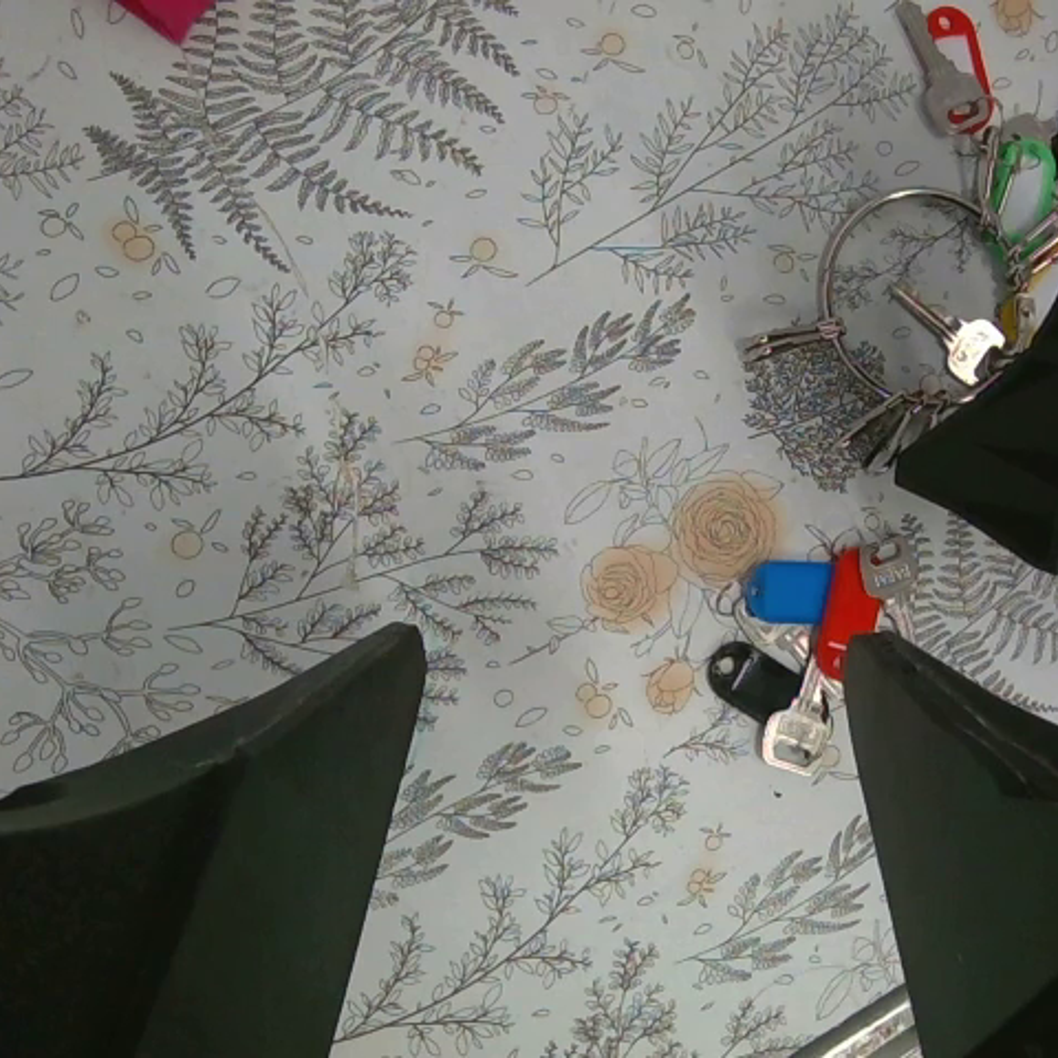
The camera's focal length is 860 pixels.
camera depth of the blue key: 12 inches
